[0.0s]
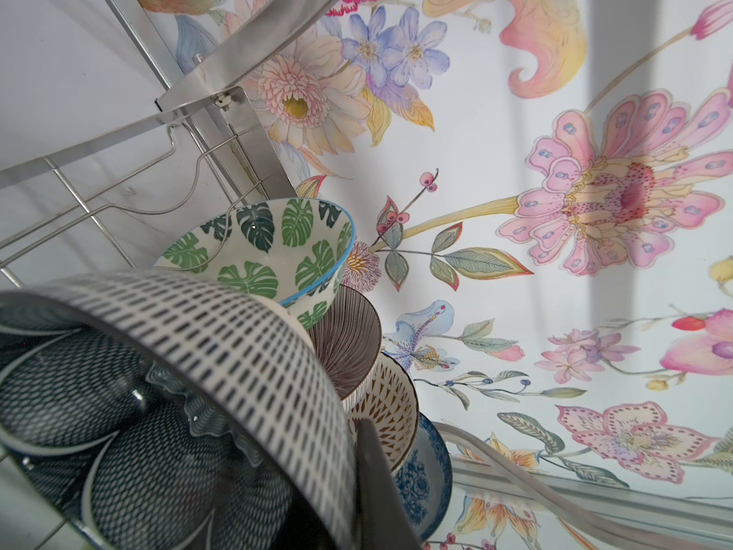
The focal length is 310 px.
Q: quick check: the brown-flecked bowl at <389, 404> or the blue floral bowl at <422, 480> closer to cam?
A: the brown-flecked bowl
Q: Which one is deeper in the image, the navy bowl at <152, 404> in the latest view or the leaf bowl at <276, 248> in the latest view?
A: the leaf bowl
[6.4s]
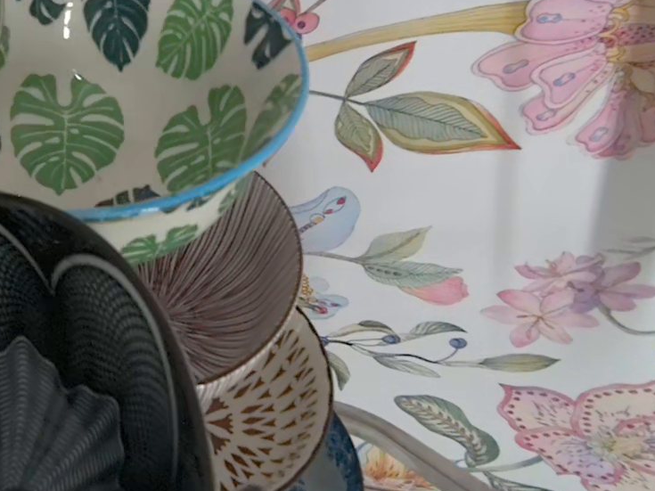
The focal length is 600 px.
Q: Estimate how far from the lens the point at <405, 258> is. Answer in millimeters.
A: 469 millimetres
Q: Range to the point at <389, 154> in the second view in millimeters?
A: 403 millimetres
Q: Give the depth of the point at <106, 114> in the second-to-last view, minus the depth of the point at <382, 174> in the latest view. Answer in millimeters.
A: -226 millimetres
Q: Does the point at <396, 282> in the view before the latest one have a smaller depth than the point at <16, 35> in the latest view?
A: no
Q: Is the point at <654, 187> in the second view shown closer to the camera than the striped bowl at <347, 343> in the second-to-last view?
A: no
